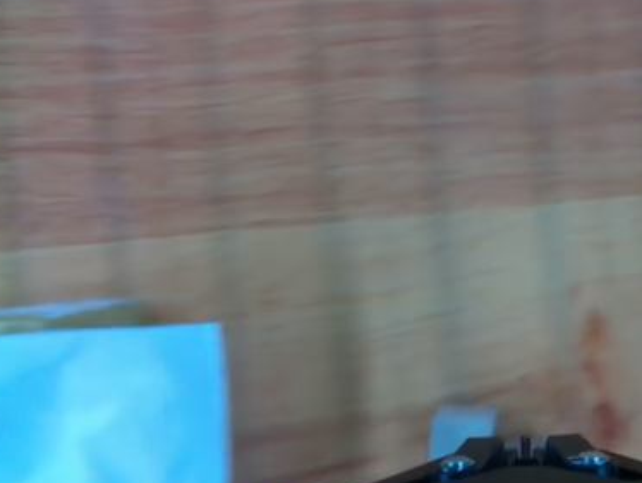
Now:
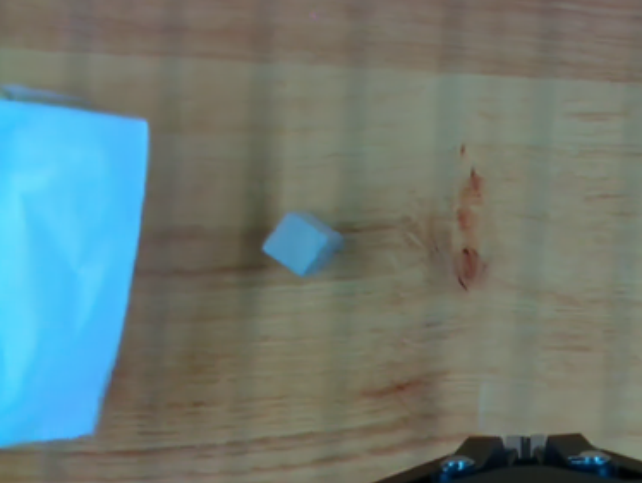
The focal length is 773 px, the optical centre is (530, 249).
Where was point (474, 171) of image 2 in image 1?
[595, 311]
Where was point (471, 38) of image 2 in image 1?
[568, 160]
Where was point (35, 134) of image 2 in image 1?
[84, 363]
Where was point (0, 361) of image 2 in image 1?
out of view
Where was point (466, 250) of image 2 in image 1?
[600, 405]
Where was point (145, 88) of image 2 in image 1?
[198, 272]
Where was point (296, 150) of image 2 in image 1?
[382, 318]
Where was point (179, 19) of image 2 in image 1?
[229, 187]
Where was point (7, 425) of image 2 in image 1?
out of view
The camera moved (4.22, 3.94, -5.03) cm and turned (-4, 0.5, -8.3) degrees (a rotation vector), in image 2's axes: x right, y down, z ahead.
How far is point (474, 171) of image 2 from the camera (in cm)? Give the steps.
In image 1: (595, 311)
Lens distortion: small
With the camera's turn undone = (595, 311) rotated by (4, -0.5, 8.3) degrees = (582, 265)
Disparity in x = 582 - 474 = 108 px
Pixels from centre = 582 - 530 = 52 px
Depth = (focal length * move right - pixels from centre * move ahead) / disparity = (773 * 4.22 - 52 * (-5.03)) / 108 = (3262.06 - (-261.56)) / 108 = 3523.62 / 108 = 32.6 cm
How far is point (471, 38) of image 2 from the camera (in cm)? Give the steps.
In image 1: (568, 160)
Lens distortion: small
With the camera's turn undone = (568, 160) rotated by (4, -0.5, 8.3) degrees = (578, 111)
Disparity in x = 578 - 471 = 107 px
Pixels from centre = 578 - 530 = 48 px
Depth = (focal length * move right - pixels from centre * move ahead) / disparity = (773 * 4.22 - 48 * (-5.03)) / 107 = (3262.06 - (-241.44)) / 107 = 3503.5 / 107 = 32.7 cm
